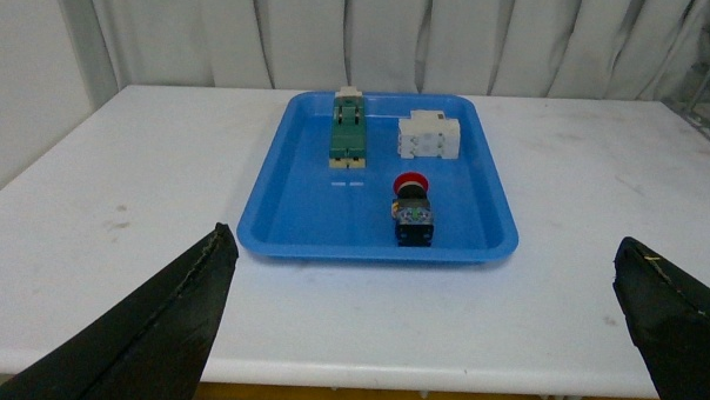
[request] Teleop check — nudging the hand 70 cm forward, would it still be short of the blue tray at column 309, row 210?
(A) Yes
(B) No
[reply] B
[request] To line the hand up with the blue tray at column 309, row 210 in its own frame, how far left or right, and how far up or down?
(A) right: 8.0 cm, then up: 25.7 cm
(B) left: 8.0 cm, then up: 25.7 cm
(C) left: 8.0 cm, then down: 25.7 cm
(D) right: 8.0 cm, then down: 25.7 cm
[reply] C
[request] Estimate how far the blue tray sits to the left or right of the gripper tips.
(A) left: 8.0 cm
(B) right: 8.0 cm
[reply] A
